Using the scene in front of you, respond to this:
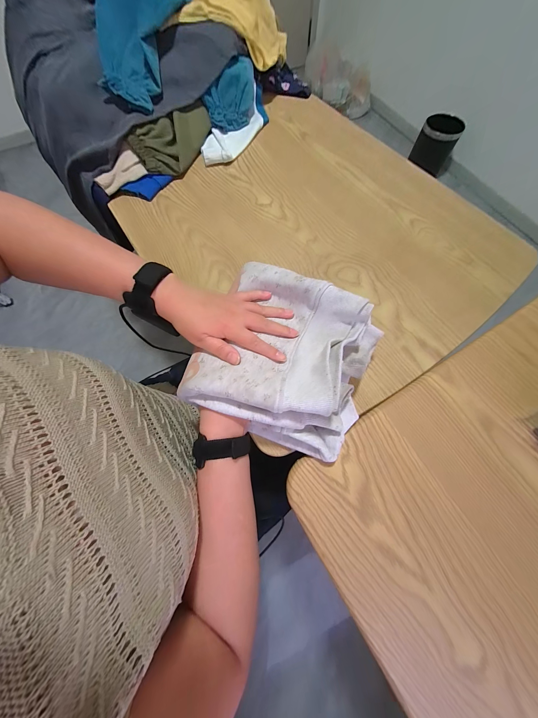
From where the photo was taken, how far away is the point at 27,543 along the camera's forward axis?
0.124 m

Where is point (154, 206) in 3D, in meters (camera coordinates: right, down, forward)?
(-0.238, -0.316, 0.469)

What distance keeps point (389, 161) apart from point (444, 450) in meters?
0.591

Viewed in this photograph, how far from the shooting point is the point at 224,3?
48.7 cm

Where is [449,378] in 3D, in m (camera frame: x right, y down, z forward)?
(0.257, 0.027, 0.323)

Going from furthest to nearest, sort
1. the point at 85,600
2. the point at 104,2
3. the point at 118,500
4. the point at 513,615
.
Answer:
the point at 104,2, the point at 513,615, the point at 118,500, the point at 85,600

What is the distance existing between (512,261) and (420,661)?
0.575 metres

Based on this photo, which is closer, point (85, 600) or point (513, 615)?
point (85, 600)

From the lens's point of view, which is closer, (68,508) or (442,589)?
(68,508)

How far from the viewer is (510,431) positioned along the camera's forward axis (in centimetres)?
29.6

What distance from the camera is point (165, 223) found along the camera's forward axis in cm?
45.7

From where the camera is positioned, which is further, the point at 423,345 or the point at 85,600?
the point at 423,345

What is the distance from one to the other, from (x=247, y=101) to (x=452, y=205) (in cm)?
51.2

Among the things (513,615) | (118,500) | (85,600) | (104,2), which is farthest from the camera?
(104,2)

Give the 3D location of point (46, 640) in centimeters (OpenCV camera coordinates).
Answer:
(-10.8, 13.6, 11.0)

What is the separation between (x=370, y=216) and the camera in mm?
439

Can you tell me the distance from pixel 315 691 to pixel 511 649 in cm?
129.0

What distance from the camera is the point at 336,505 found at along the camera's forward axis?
0.270 m

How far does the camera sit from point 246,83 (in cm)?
50.7

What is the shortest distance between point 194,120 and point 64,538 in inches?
28.62

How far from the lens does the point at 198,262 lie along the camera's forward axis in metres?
0.413

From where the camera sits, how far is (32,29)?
476 millimetres

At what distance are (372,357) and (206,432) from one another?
0.259 meters
